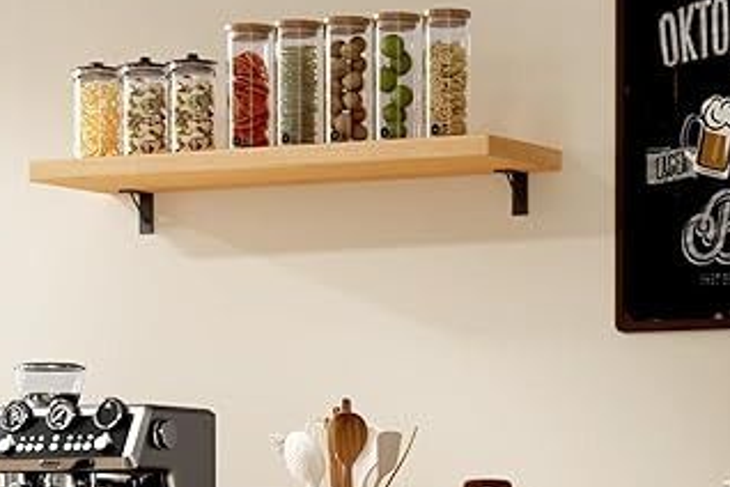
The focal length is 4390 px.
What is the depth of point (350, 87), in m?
6.083
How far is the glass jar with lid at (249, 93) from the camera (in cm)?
618.8
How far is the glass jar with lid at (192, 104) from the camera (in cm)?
622.9
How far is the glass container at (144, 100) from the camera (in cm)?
627.5
